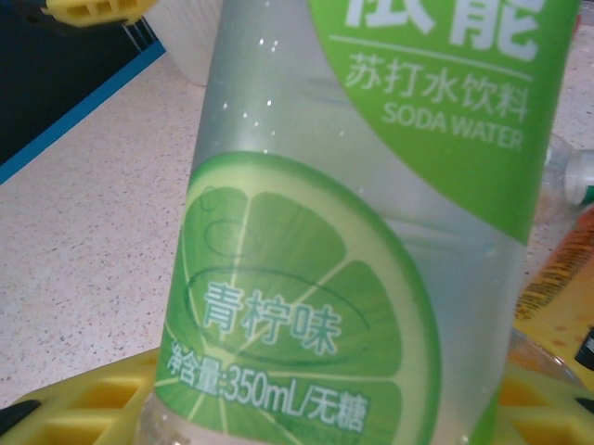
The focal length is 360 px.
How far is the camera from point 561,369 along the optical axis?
0.169 meters

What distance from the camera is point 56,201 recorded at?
17.80 inches

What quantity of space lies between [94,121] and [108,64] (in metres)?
0.161

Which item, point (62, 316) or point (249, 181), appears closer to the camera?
point (249, 181)

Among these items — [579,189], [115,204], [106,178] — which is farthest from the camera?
[106,178]

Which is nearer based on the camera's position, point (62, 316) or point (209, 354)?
point (209, 354)

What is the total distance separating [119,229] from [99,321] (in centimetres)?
10.6

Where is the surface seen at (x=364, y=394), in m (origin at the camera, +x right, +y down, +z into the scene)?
(0.009, 0.023, 0.049)

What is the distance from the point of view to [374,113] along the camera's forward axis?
1.95 inches

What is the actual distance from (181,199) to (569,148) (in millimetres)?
350

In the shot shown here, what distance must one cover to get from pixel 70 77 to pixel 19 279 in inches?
14.96

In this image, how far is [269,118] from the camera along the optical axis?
0.172ft

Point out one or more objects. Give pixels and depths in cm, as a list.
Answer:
- green-labelled soda bottle [353,233]: 5.0 cm

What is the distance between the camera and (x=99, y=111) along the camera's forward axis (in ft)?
1.835

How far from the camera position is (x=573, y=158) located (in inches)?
10.08

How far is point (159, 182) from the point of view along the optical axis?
42.1cm

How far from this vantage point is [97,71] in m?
0.627

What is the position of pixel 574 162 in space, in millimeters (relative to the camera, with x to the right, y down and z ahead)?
(194, -45, 253)
